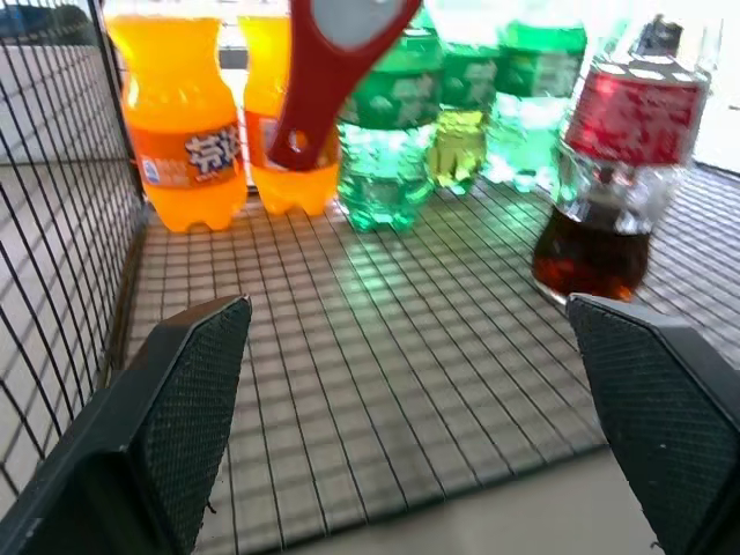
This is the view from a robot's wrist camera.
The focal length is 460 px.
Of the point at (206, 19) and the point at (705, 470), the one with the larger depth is the point at (206, 19).
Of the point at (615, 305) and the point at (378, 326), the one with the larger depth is the point at (378, 326).
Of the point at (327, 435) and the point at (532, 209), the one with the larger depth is the point at (532, 209).
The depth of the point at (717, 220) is 382mm.
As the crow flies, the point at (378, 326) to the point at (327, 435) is 81mm.
